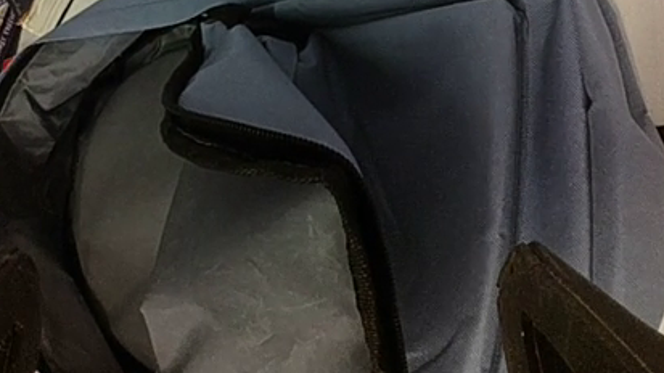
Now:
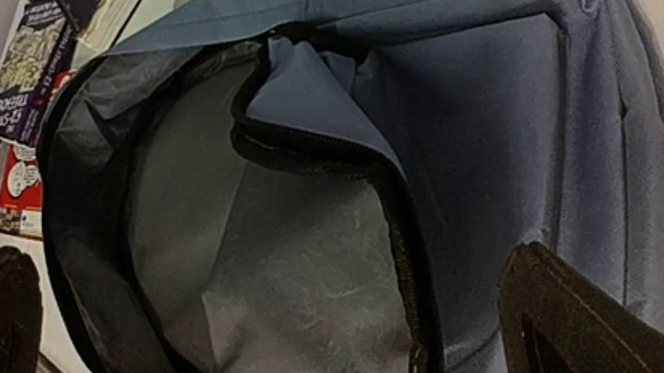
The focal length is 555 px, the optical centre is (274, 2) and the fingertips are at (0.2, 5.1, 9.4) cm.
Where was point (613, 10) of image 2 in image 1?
out of view
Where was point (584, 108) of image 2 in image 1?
[544, 98]
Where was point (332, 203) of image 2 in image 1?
[280, 207]
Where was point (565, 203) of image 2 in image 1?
[525, 202]
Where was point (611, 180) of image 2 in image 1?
[575, 177]
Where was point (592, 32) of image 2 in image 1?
[552, 16]
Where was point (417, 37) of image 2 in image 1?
[360, 21]
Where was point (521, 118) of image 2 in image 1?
[476, 109]
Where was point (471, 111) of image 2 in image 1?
[421, 101]
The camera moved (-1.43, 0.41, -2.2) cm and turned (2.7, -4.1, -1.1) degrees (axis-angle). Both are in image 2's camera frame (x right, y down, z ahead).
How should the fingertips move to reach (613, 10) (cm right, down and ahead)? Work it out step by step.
Match in image 1: out of view, so can't triangulate
Depth by eye: about 22.5 cm
Right of the camera: about 15.7 cm
Down from the camera: about 0.4 cm
Offset = (right, down, depth) - fingertips = (15.7, 0.4, 22.5) - (0.2, 5.1, 9.4) = (15.5, -4.7, 13.1) cm
Between the fingers? no
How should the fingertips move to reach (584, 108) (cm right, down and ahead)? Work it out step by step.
Match in image 1: (544, 98)
Lens distortion: too large to triangulate
Depth by eye: about 22.6 cm
Right of the camera: about 14.3 cm
Down from the camera: about 4.9 cm
Offset = (right, down, depth) - fingertips = (14.3, 4.9, 22.6) - (0.2, 5.1, 9.4) = (14.1, -0.2, 13.2) cm
Between the fingers? no
